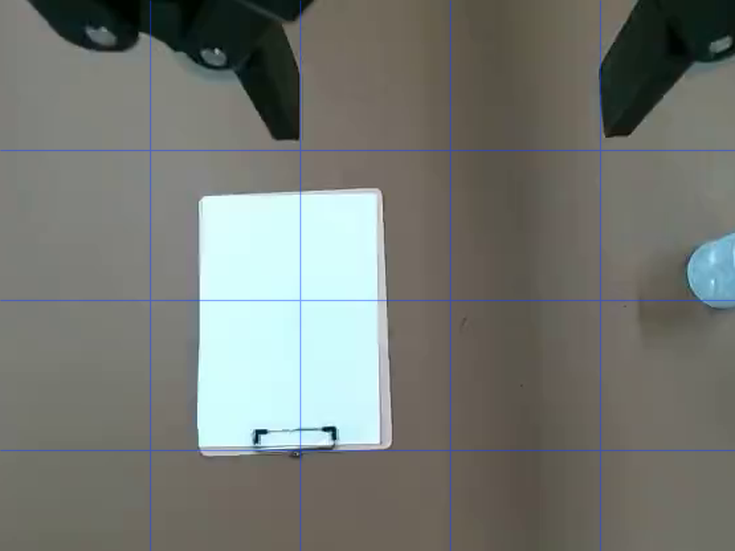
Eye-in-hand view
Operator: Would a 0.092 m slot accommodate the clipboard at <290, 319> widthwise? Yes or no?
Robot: No.
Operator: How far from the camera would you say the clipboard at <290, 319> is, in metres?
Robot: 0.604 m.
